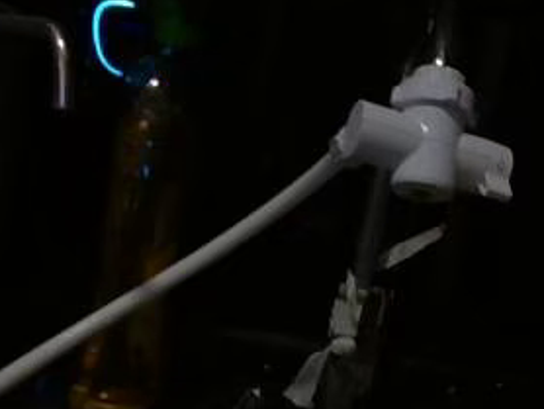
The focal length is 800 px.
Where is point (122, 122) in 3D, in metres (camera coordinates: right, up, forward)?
(-0.089, 0.049, 0.504)

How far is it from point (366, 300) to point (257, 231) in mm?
112

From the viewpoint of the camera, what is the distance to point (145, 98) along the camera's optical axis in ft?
1.654

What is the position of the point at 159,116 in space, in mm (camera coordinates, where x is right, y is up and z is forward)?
(-66, 53, 504)

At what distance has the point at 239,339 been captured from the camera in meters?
0.578

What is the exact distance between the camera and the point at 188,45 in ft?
1.693

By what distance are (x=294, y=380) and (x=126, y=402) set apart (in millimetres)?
111

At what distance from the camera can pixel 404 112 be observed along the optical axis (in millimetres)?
369

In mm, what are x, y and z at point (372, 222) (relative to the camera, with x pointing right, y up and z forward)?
(69, -11, 531)

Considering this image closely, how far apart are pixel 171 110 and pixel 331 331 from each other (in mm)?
178

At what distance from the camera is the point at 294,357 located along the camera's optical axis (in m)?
0.581

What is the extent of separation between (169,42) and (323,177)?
15.9 cm

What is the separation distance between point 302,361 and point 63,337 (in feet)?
0.642

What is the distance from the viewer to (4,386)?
1.398 feet

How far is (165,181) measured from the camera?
19.77 inches

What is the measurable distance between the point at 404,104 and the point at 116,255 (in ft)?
0.714

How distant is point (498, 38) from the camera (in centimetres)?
57.8

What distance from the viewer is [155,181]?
0.500m
